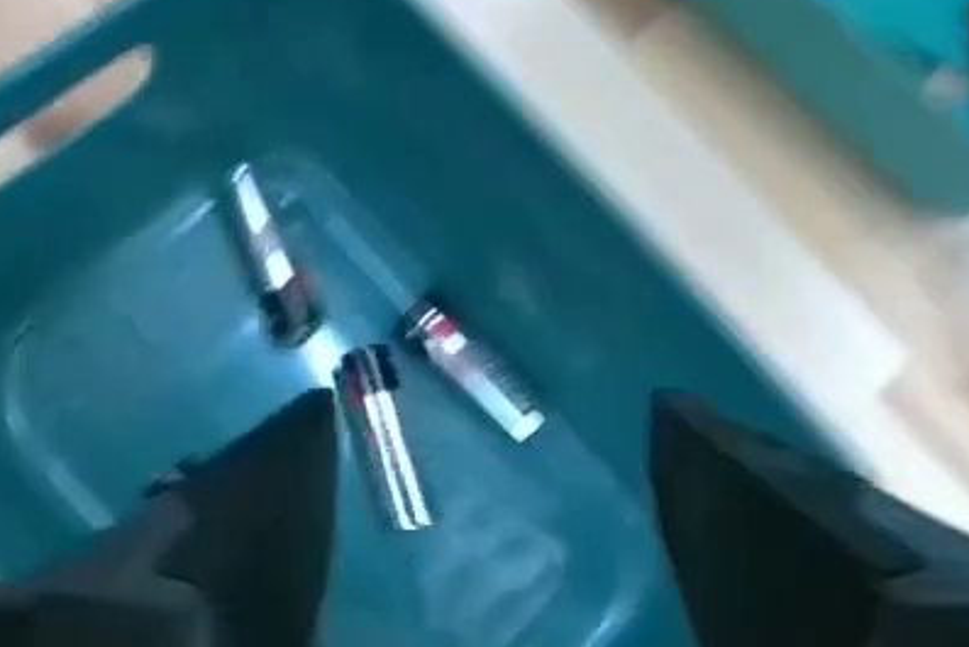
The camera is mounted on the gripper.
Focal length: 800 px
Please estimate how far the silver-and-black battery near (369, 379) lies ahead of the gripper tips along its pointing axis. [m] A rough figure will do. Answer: That'd be 0.10 m.
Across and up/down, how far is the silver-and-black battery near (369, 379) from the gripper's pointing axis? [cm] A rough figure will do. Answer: Move the gripper 2 cm to the left and 5 cm down.
